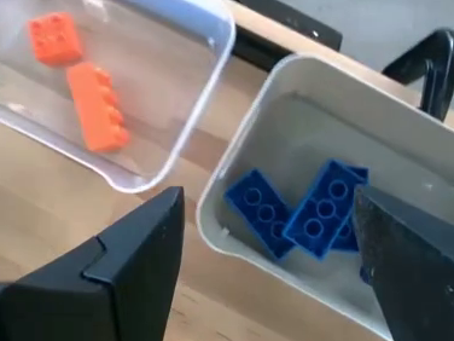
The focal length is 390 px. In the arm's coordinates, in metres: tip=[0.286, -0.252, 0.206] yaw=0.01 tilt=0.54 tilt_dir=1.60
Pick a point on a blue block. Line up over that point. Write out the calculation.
Blue block: at (250, 195)
Spot straight below the gripper: (252, 205)
Offset right in the picture: about -0.002 m
Offset up in the picture: about 0.008 m
Picture right, in the arm's axes = (cos(yaw), sin(yaw)) = (cos(0.01), sin(0.01)) = (1.000, 0.010)
Picture up, in the arm's axes = (-sin(yaw), cos(yaw)) = (-0.010, 1.000)
Move = offset right * picture right + offset up * picture up = -0.002 * (1.000, 0.010) + 0.008 * (-0.010, 1.000) = (-0.002, 0.008) m
Target = tip + move = (0.286, -0.252) + (-0.002, 0.008) = (0.284, -0.244) m
Distance to move = sqrt((-0.002)^2 + 0.008^2) = 0.008 m
Lined up before the move (within 0.02 m)? 0.008 < 0.02, so yes
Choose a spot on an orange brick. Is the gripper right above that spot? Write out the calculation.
Orange brick: at (54, 41)
Spot straight below the gripper: (252, 205)
Offset right in the picture: about -0.157 m
Offset up in the picture: about 0.127 m
Picture right, in the arm's axes = (cos(yaw), sin(yaw)) = (cos(0.01), sin(0.01)) = (1.000, 0.010)
Picture up, in the arm's axes = (-sin(yaw), cos(yaw)) = (-0.010, 1.000)
Move = offset right * picture right + offset up * picture up = -0.157 * (1.000, 0.010) + 0.127 * (-0.010, 1.000) = (-0.158, 0.125) m
Target = tip + move = (0.286, -0.252) + (-0.158, 0.125) = (0.128, -0.127) m
Distance to move = sqrt((-0.158)^2 + 0.125^2) = 0.201 m
Lined up (within 0.02 m)? 0.201 >= 0.02, so no
